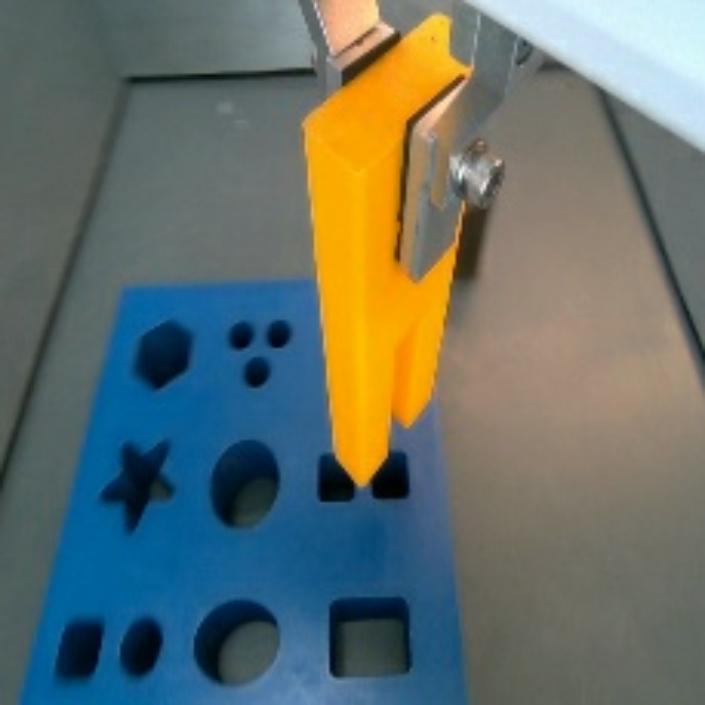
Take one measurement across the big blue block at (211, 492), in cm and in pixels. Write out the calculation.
Actual span ≈ 22.5 cm
Edge pixels: (75, 492), (444, 492)
Span in pixels = 444 − 75 = 369 px
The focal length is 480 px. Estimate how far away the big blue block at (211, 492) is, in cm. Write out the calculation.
Distance from the camera = focal length × actual span ÷ span in pixels = 480 × 22.5 ÷ 369 = 29.3 cm
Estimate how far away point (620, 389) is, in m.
0.374
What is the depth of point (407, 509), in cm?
28.6
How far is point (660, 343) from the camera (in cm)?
39.1
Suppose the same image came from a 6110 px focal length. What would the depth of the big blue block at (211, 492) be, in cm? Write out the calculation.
Distance from the camera = focal length × actual span ÷ span in pixels = 6110 × 22.5 ÷ 369 = 372.6 cm
